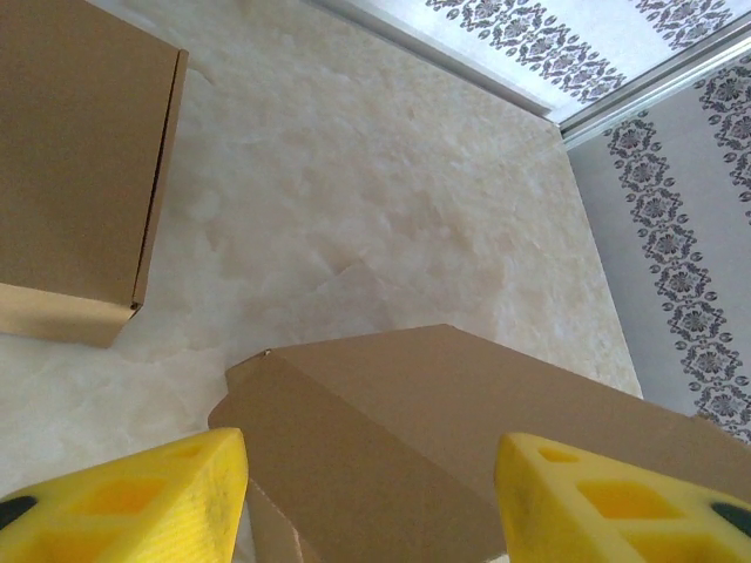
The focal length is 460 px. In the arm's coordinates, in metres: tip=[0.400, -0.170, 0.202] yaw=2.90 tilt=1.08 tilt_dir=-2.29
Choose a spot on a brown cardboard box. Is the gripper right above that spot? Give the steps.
Brown cardboard box: at (92, 87)
Where the gripper would land: (120, 480)
Error right in the picture ≈ -0.066 m
Error up in the picture ≈ 0.167 m
Picture right, in the arm's axes = (cos(yaw), sin(yaw)) = (cos(2.90), sin(2.90)) = (-0.971, 0.239)
Picture up, in the arm's axes = (-sin(yaw), cos(yaw)) = (-0.239, -0.971)
Move = error right · picture right + error up · picture up = -0.066 · (-0.971, 0.239) + 0.167 · (-0.239, -0.971) = (0.024, -0.178) m
Goal = tip + move = (0.400, -0.170) + (0.024, -0.178) = (0.424, -0.348) m
Length of the move = √(0.024² + (-0.178)²) = 0.180 m
Lined up (within 0.02 m)? 0.180 ≥ 0.02, so no
